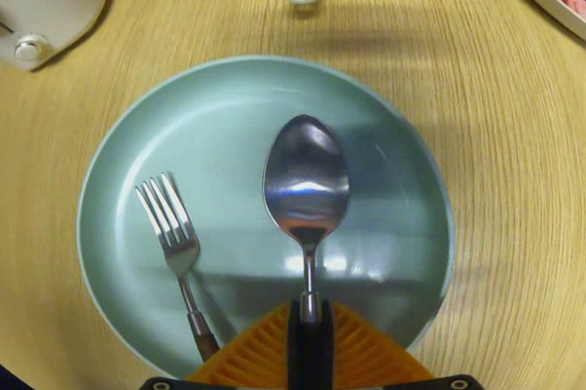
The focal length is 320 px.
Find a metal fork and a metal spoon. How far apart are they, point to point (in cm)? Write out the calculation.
Metal fork: at (163, 204), depth ≈ 18.1 cm
Metal spoon: at (306, 167), depth ≈ 15.7 cm
Gap across the image ≈ 9.2 cm
Depth gap = 18.1 - 15.7 = 2.4 cm
Straight-line distance = √(gap across the image² + depth gap²) = √(9.2² + 2.4²) = 9.5 cm
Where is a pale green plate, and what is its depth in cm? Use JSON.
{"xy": [198, 131], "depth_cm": 18.6}
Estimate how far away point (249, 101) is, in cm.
18.4
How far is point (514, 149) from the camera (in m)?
0.175
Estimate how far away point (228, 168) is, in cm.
18.2
